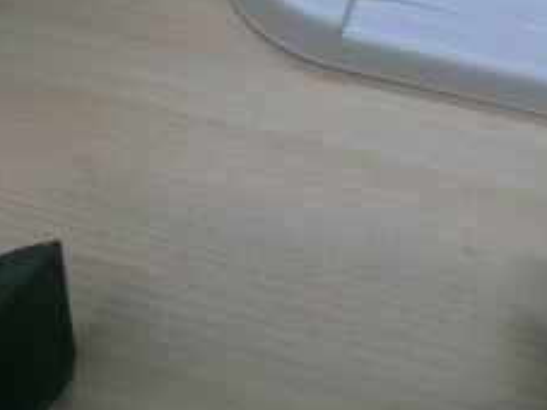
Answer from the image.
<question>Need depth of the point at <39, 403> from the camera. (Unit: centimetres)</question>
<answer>Approximately 7 centimetres.</answer>
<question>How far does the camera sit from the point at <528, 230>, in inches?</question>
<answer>I'd estimate 4 inches.</answer>
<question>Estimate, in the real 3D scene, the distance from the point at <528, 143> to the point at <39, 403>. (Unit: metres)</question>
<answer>Close to 0.11 metres.</answer>
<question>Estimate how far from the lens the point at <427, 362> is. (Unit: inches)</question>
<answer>The point at <427, 362> sits about 4 inches away.</answer>
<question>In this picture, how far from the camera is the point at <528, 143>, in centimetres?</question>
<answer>12 centimetres from the camera.</answer>
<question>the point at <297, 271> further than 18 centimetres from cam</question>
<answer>no</answer>
